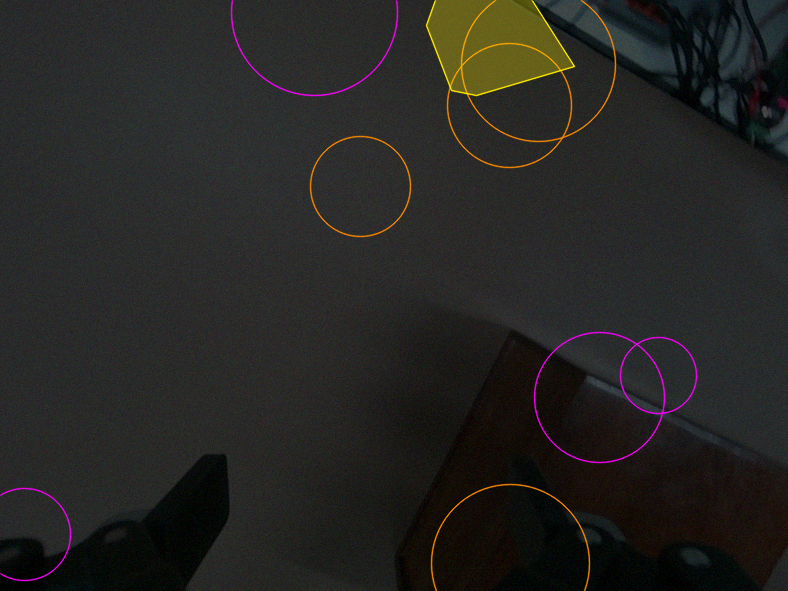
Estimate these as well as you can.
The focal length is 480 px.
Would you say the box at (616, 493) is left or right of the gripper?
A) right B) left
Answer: A) right
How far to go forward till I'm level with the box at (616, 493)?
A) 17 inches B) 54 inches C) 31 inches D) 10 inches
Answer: D) 10 inches
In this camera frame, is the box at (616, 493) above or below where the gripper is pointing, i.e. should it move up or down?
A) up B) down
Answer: B) down
